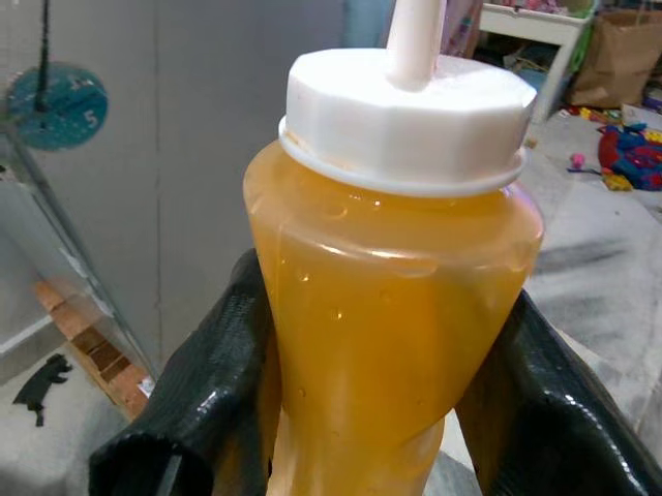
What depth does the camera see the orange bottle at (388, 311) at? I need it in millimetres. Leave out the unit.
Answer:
56
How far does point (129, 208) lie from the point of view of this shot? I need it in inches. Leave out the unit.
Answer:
17.2
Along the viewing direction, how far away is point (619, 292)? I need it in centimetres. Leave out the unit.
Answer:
109.3
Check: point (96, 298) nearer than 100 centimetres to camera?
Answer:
Yes
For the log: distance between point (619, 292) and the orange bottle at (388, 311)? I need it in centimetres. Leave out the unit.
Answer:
128.3
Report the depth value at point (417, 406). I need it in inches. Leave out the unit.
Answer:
2.6
